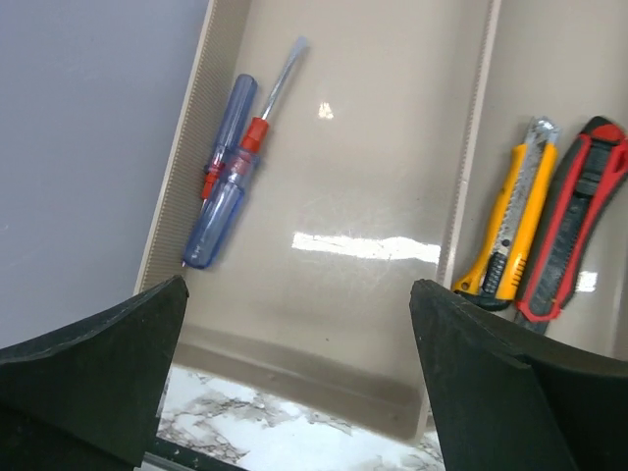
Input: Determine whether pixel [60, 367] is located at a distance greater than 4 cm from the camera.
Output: yes
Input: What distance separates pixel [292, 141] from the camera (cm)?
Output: 24.9 cm
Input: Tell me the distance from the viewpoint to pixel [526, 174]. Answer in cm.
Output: 26.1 cm
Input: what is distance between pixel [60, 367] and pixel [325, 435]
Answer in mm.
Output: 385 mm
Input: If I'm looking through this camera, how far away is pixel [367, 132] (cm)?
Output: 23.7 cm
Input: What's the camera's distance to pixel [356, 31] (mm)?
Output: 247 mm
